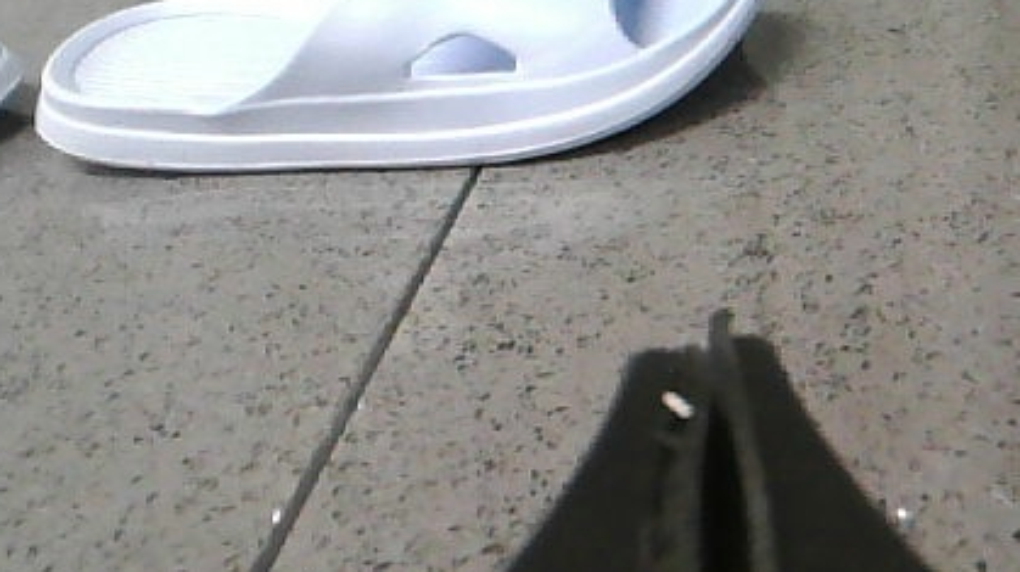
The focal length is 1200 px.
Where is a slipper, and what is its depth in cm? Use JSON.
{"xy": [490, 30], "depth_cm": 34.9}
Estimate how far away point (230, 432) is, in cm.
25.9
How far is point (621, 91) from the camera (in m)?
0.344
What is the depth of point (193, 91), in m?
0.370
